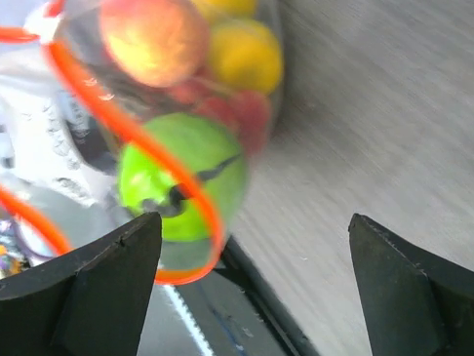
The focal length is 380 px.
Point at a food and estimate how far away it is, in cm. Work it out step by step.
Position in the image: (154, 31)
Endpoints: (113, 60), (191, 2)
Apparent size = √((191 − 113)² + (60 − 2)²) = 97 px
Physical size ≈ 6.1 cm
Distance from the camera = focal length × physical size ÷ apparent size = 380 × 6.1 ÷ 97 = 23.9 cm
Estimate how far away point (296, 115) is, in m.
0.35
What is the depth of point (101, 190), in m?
0.24
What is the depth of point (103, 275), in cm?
9.6
